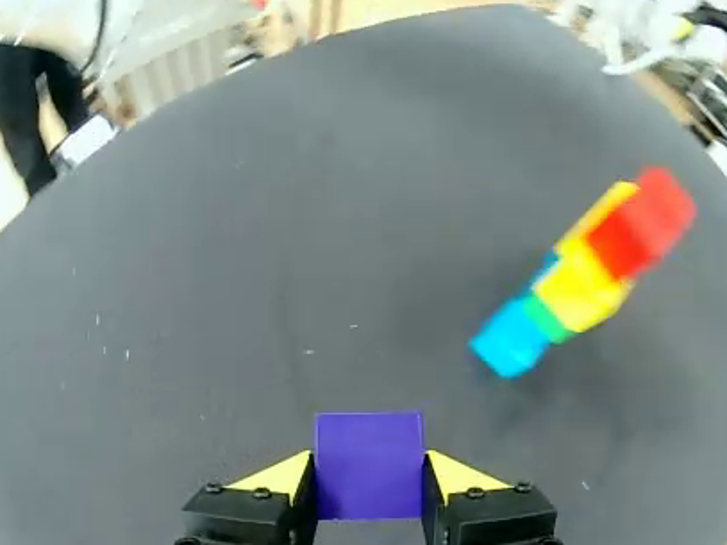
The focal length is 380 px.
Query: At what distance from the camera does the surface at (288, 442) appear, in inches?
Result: 7.2 in
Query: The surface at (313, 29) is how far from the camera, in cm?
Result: 155.0 cm
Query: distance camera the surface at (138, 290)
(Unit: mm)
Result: 217 mm
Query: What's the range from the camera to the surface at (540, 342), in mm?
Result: 187 mm
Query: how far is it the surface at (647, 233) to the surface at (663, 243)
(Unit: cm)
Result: 0.8 cm
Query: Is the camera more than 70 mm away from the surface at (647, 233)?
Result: Yes
